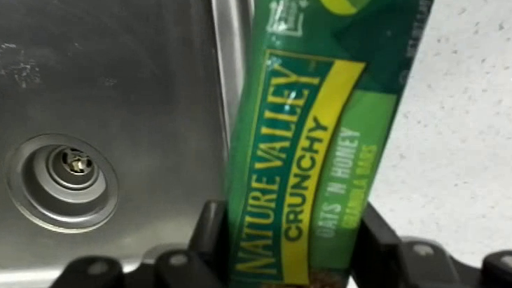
Width across the drain near (61, 176), please.
11.4 cm
Estimate how far from the lens the drain near (61, 176) is.
54.0 cm
